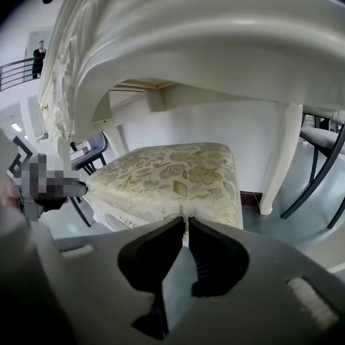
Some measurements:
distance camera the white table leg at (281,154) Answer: The depth is 23.0 centimeters.
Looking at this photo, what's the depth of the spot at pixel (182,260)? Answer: Maybe 36.7 centimeters.
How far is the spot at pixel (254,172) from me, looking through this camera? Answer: About 39.4 centimeters.
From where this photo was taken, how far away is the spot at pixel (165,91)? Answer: The camera is 38.5 centimeters from the spot at pixel (165,91).
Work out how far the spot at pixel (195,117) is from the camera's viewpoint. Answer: Maybe 40.4 centimeters.
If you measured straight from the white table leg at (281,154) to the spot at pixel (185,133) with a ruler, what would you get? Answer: 41.4 centimeters or so.
